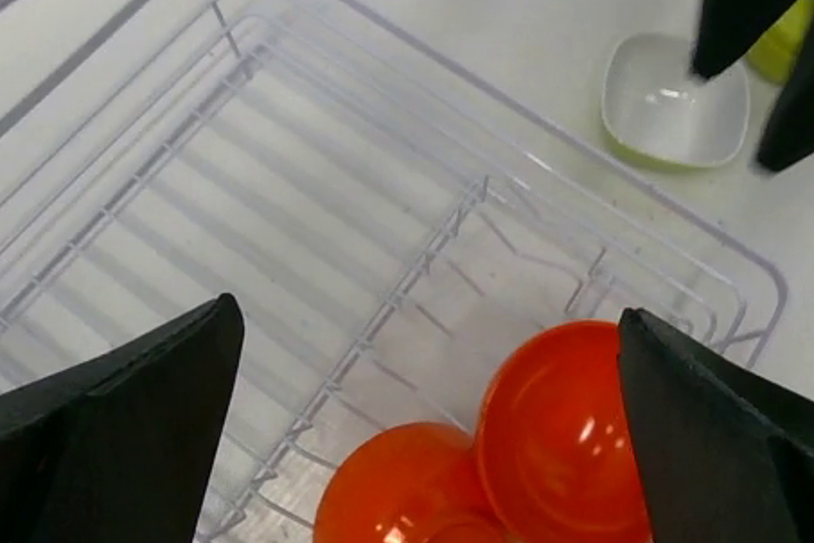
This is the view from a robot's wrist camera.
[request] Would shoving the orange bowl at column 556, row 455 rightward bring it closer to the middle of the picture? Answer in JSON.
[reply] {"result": "no"}
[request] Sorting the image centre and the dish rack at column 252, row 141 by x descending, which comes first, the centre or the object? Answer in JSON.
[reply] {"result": "the centre"}
